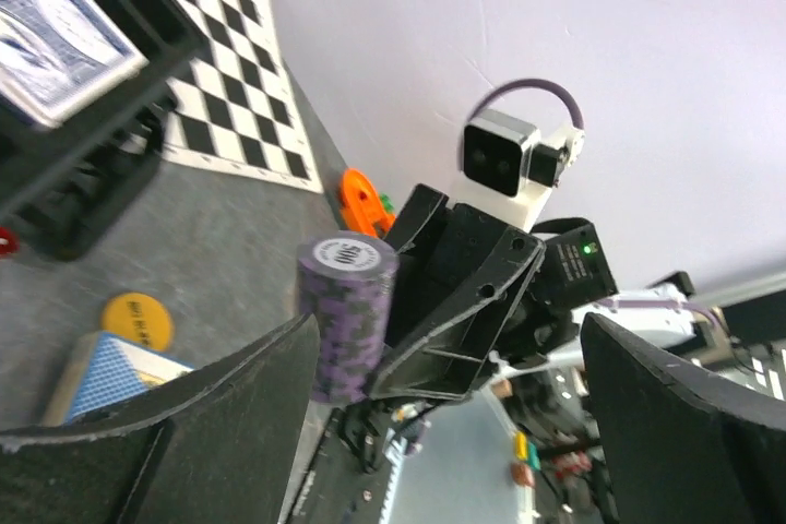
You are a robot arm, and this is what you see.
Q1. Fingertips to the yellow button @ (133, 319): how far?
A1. Roughly 0.283 m.

